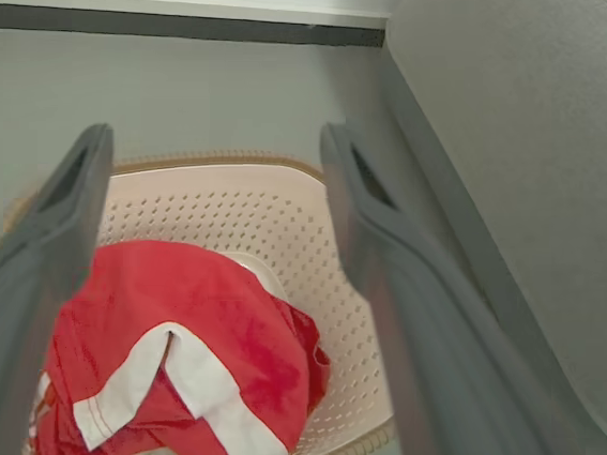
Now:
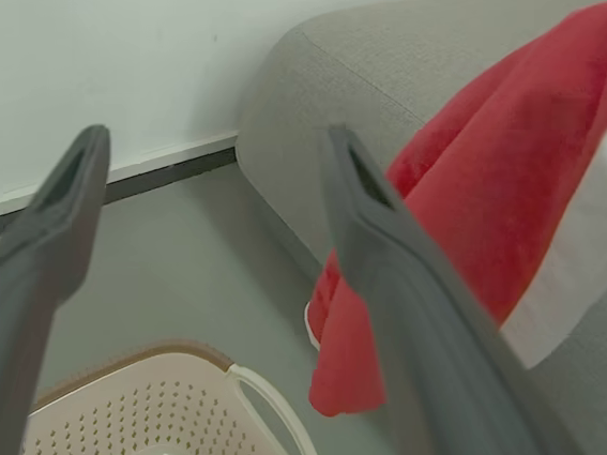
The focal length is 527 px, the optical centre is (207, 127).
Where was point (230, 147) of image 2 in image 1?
[379, 28]
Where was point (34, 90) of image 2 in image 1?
out of view
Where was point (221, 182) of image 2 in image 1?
[356, 60]
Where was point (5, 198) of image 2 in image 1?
out of view
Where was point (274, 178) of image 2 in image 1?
[429, 58]
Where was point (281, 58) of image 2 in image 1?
out of view
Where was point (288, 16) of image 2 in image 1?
out of view
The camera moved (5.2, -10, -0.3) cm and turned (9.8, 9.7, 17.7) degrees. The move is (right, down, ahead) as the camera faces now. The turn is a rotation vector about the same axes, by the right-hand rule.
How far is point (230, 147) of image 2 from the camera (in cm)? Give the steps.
Match in image 1: (379, 28)
Lens distortion: small
With the camera's turn undone = (379, 28) rotated by (-9.8, -9.7, -17.7) degrees = (261, 89)
Shift in y = 89 − 147 = -58 px
Pixels from centre = 89 − 127 = -38 px
Depth = (focal length × move down − pixels from centre × move ahead) / shift = (527 × (-10) − (-38) × (-0.3)) / (-58) = (-5270 − 11.4) / (-58) = -5281.4 / (-58) = 91.1 cm
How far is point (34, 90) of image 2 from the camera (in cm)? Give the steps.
Match in image 1: out of view, so can't triangulate
Depth ≈ 64.2 cm
